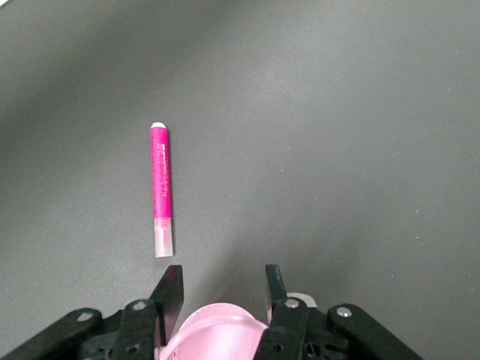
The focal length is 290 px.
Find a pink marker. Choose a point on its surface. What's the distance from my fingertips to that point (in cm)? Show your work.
Where the fingertips would meet: pixel (224, 293), depth ~ 16.4 cm
Pink marker: pixel (159, 135), depth ~ 29.0 cm
Forward = object depth - fingertip depth = 29.0 - 16.4 = 12.6 cm
Right of the fingertips ~ -7.2 cm
Down from the fingertips ~ -11.0 cm
Straight-line distance = sqrt(forward**2 + right**2 + down**2) = sqrt(12.6**2 + (-7.2)**2 + (-11.0)**2) = 18.2 cm
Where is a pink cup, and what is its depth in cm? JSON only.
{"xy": [220, 331], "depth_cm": 18.2}
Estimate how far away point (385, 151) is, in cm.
32.2
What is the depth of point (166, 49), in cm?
33.0
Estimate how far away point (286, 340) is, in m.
0.088
